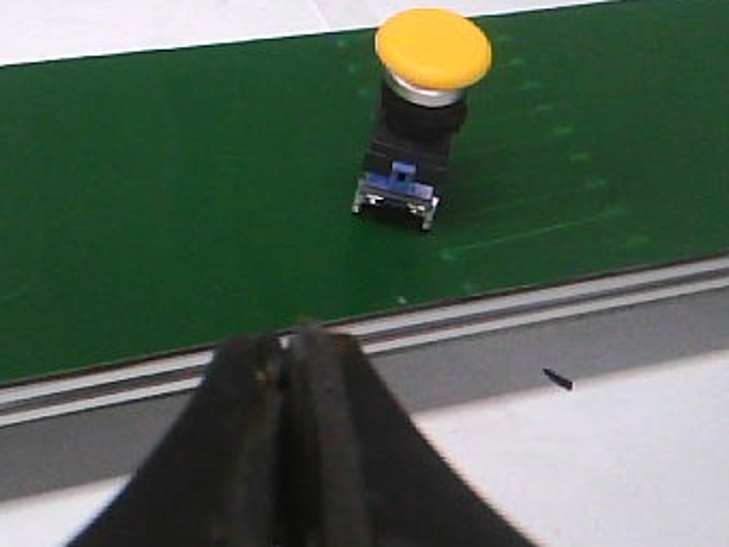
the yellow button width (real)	37 mm
